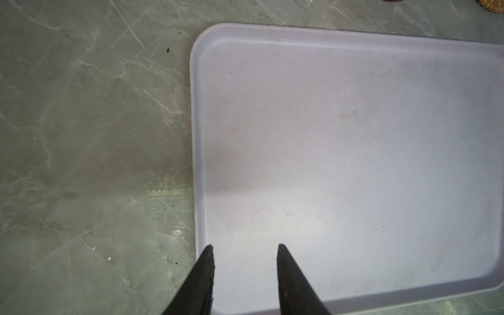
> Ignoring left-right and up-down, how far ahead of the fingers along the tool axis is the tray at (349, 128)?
The tray at (349, 128) is 11.7 centimeters ahead.
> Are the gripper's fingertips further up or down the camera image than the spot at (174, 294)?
In the camera image, the gripper's fingertips appear further up.
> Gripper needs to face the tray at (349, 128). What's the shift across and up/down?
Adjust 11.2 centimeters to the right and 2.7 centimeters up.
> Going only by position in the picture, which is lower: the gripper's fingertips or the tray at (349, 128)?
In the picture, the gripper's fingertips appear lower than the tray at (349, 128).
